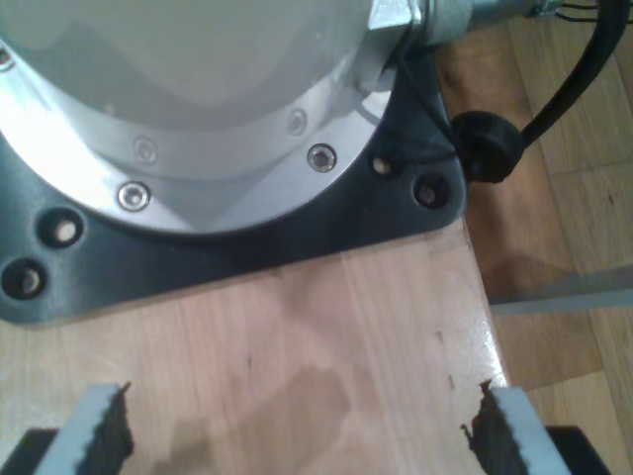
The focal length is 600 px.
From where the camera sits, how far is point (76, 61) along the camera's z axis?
11.5cm

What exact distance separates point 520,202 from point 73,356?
96.3cm

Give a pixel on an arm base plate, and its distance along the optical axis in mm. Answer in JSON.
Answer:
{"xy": [246, 238], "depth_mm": 181}

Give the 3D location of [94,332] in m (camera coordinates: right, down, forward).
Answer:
(-0.064, 0.026, 0.175)

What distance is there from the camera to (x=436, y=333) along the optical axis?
191mm

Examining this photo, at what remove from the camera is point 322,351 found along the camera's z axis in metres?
0.18

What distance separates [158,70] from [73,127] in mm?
58

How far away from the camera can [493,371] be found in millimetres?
192

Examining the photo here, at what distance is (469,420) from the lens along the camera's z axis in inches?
7.41

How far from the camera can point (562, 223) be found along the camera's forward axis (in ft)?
3.42

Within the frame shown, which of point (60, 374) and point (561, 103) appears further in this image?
point (561, 103)

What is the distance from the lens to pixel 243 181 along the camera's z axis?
17.2 centimetres

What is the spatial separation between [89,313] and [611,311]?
1.02 m

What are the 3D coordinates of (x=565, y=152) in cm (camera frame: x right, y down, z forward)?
(43.2, -15.5, 106.1)

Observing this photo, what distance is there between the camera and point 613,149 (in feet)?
3.53

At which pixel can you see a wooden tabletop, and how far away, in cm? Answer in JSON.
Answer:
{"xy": [326, 336], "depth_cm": 18.5}

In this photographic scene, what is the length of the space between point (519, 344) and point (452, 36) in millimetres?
896

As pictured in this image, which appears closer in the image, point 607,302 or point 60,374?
point 60,374

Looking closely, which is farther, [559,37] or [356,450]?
[559,37]
